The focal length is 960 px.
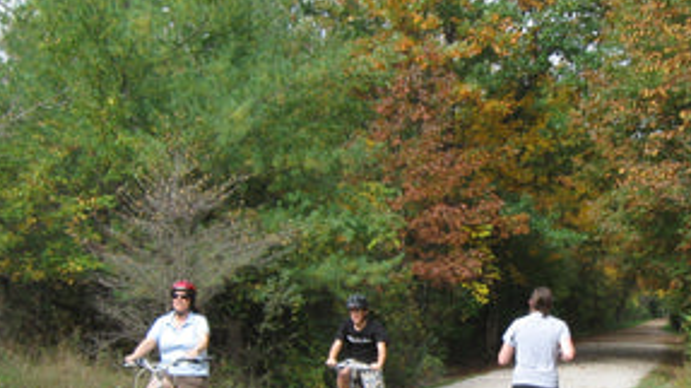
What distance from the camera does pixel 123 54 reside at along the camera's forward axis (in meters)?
17.8

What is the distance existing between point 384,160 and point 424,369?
5584 mm

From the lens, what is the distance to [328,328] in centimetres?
2006

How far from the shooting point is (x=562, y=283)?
124 feet

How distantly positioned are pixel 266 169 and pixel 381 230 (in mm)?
2585

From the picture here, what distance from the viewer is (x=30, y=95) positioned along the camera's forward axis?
1710 cm

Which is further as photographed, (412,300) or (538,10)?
(538,10)

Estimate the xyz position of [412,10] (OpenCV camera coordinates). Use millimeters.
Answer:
(2053, -5481, 28908)

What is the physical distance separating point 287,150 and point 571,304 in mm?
33628

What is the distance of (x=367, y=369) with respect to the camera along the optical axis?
35.7 feet

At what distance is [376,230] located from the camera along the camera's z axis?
19.3m

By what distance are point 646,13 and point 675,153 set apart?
138 inches

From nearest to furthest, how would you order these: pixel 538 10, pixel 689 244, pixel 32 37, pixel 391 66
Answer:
pixel 32 37 → pixel 689 244 → pixel 391 66 → pixel 538 10

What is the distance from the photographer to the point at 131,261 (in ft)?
49.7

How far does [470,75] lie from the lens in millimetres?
29034

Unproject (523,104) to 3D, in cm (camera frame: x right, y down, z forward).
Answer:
(587, -295, 3115)

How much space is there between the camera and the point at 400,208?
24510 mm

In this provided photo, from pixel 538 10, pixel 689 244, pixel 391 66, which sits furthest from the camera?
pixel 538 10

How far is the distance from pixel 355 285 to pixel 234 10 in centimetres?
574

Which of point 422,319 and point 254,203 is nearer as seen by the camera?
point 254,203

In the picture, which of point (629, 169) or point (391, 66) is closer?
point (629, 169)

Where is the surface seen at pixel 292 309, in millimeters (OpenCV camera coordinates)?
(-982, 2213, 18525)

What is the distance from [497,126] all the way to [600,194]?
4585mm
